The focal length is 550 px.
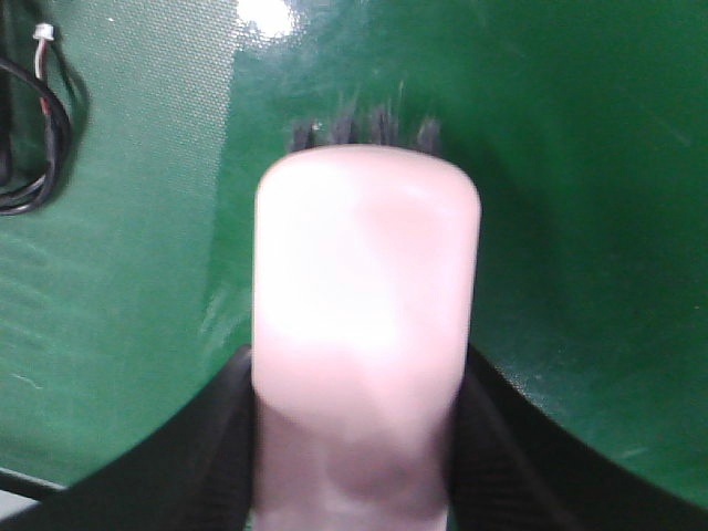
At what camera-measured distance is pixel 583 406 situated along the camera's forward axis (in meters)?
0.201

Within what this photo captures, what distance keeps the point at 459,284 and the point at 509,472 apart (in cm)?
3.6

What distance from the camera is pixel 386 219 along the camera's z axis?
95 mm

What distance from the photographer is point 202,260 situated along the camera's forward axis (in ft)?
0.656

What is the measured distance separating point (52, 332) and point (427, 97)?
0.172 meters

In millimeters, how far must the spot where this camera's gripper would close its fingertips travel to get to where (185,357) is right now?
119

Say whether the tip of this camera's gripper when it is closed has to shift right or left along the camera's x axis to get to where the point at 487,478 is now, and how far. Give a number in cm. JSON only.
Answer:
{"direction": "right", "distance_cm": 2.0}

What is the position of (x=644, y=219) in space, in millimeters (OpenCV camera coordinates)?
(91, -9, 173)

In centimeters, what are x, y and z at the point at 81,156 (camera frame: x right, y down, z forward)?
(-9.4, -3.2, 19.0)

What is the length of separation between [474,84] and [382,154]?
0.254 ft

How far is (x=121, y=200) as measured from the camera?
19.5cm

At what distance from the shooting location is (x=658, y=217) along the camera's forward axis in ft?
0.564

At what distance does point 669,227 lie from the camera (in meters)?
0.173

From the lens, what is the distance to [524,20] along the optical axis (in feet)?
0.511

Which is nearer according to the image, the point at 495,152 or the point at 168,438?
the point at 168,438

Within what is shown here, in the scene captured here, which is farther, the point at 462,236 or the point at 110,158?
the point at 110,158

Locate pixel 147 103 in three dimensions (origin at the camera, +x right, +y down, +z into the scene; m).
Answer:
(-0.068, -0.048, 0.180)

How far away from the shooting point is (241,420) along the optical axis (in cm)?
9.0

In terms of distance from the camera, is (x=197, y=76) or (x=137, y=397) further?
(x=137, y=397)

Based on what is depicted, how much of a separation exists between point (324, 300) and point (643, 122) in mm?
121

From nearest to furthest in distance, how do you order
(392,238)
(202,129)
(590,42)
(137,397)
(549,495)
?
(549,495), (392,238), (590,42), (202,129), (137,397)

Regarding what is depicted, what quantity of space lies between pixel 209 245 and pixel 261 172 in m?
0.035

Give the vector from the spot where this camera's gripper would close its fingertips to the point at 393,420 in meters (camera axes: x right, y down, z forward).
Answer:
(0.007, 0.002, -0.019)

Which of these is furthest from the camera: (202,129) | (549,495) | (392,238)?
(202,129)

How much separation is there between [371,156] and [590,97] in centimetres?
9.5

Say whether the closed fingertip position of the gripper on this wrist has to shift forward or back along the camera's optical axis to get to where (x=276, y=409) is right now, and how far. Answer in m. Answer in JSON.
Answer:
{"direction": "back", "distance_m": 0.018}

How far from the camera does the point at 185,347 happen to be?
0.708ft
